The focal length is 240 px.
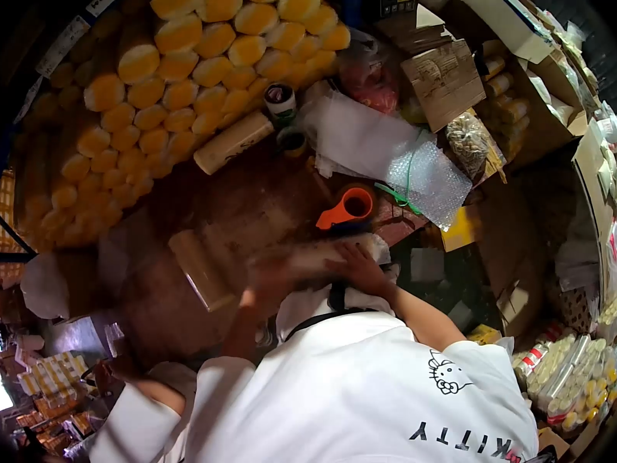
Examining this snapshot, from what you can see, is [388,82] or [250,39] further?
[388,82]

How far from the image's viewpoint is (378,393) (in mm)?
200

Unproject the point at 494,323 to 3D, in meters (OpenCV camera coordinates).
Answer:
(1.285, 0.625, 1.156)

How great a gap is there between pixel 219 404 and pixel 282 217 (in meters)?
0.492

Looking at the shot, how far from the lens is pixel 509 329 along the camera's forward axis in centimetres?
105.9

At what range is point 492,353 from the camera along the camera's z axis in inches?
9.01

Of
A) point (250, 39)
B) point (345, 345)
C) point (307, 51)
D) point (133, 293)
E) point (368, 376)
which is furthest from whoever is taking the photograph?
point (133, 293)

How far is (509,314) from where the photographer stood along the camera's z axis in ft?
3.440

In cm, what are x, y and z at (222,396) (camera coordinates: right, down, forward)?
(-11.6, 22.6, 25.0)

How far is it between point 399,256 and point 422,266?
15.2 cm

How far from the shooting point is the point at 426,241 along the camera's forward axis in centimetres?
115.0

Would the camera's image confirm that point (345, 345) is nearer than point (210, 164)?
Yes

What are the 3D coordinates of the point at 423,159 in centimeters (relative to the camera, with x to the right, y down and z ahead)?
(33.2, -20.8, 60.5)

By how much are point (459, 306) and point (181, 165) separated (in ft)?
5.198

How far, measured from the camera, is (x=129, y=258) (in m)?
0.670

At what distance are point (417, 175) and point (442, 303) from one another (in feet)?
3.081

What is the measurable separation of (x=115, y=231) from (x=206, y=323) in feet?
1.626

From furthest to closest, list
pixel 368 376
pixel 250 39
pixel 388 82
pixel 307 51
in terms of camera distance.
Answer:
1. pixel 388 82
2. pixel 307 51
3. pixel 250 39
4. pixel 368 376

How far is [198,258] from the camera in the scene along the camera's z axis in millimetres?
603

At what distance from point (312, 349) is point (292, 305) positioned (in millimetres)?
215

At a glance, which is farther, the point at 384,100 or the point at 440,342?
the point at 384,100

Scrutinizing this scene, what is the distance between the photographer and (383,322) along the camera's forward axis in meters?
0.362

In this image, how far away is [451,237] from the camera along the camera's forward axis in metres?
1.024
